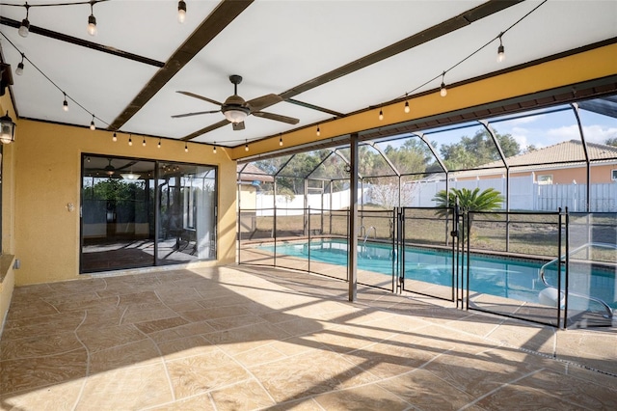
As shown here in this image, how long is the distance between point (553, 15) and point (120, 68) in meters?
3.76

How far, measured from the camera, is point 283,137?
6008 millimetres

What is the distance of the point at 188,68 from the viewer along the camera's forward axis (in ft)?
10.3

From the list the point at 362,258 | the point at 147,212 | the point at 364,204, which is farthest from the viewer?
the point at 364,204

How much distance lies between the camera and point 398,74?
3.24m

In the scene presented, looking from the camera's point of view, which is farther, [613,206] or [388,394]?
[613,206]

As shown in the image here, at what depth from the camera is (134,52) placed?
9.39 ft

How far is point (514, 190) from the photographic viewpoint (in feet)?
32.1

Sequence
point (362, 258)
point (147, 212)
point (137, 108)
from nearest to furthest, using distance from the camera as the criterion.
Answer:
point (137, 108), point (147, 212), point (362, 258)

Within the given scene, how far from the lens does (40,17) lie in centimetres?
233

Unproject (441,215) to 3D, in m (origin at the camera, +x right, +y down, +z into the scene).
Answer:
(4.14, 0.32, 9.81)

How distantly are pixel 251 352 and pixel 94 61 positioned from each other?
3137 mm

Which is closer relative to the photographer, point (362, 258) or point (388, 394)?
point (388, 394)

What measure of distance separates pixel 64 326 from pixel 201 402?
2340 millimetres

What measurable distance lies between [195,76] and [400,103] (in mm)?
2482

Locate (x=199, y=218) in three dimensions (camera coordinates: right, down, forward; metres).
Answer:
(-2.48, 0.30, 7.11)

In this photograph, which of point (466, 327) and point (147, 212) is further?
point (147, 212)

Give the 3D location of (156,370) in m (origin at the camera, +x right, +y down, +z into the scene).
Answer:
(-1.23, 1.34, 2.55)

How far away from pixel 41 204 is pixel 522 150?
11604mm

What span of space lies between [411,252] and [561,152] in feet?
15.2

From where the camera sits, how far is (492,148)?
7820 mm

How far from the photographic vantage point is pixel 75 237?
5477 mm

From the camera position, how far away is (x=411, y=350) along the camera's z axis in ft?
9.74
